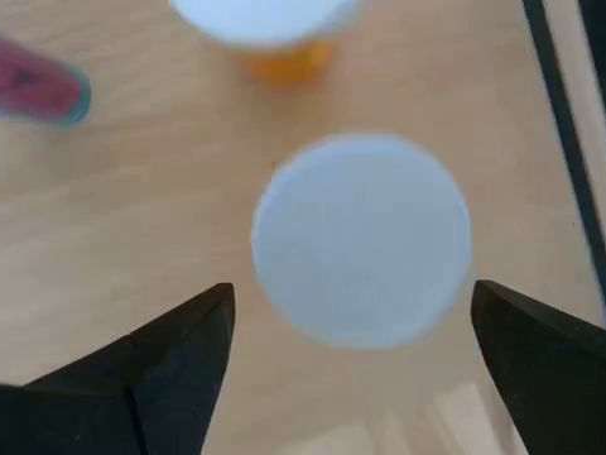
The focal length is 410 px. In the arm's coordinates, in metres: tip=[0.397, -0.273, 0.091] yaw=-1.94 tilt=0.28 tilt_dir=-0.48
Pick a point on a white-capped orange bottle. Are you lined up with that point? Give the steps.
White-capped orange bottle: pixel (277, 32)
Where the gripper would land: (341, 268)
Gap right in the image ≈ -0.019 m
Gap up in the image ≈ 0.060 m
Image right, in the arm's axes = (cos(yaw), sin(yaw)) = (cos(-1.94), sin(-1.94)) = (-0.361, -0.933)
Image up, in the arm's axes = (-sin(yaw), cos(yaw)) = (0.933, -0.361)
Move = gap right × image right + gap up × image up = -0.019 × (-0.361, -0.933) + 0.060 × (0.933, -0.361) = (0.063, -0.004) m
New position = tip + move = (0.397, -0.273) + (0.063, -0.004) = (0.460, -0.277) m
Distance to move = √(0.063² + (-0.004)²) = 0.063 m
Lined up (within 0.02 m)? 0.063 ≥ 0.02, so no
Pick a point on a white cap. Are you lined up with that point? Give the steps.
White cap: pixel (321, 266)
Where the gripper would land: (341, 268)
Gap right in the image ≈ -0.010 m
Gap up in the image ≈ 0.013 m
Image right, in the arm's axes = (cos(yaw), sin(yaw)) = (cos(-1.94), sin(-1.94)) = (-0.361, -0.933)
Image up, in the arm's axes = (-sin(yaw), cos(yaw)) = (0.933, -0.361)
Move = gap right × image right + gap up × image up = -0.010 × (-0.361, -0.933) + 0.013 × (0.933, -0.361) = (0.016, 0.005) m
New position = tip + move = (0.397, -0.273) + (0.016, 0.005) = (0.413, -0.268) m
Distance to move = √(0.016² + 0.005²) = 0.017 m
Lined up (within 0.02 m)? 0.017 < 0.02, so yes
